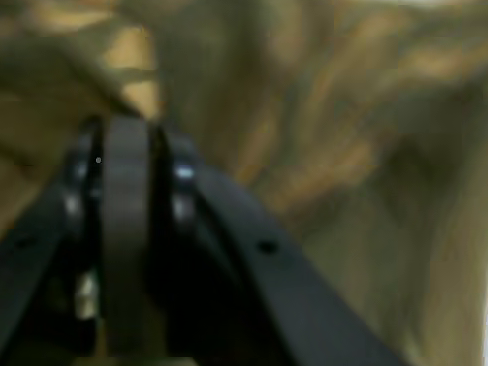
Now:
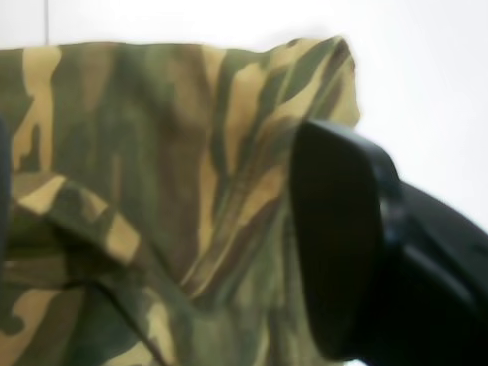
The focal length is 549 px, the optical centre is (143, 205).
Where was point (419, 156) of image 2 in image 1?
out of view
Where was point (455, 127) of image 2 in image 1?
out of view
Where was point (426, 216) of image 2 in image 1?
on the gripper
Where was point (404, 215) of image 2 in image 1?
on the gripper
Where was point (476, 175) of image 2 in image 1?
out of view
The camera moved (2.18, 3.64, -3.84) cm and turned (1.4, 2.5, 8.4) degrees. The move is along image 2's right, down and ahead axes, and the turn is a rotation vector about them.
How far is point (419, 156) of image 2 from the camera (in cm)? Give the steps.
Same point in image 1: out of view, so can't triangulate
Depth: about 19.8 cm
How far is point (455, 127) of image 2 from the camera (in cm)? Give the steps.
Same point in image 1: out of view, so can't triangulate
Depth: about 19.6 cm
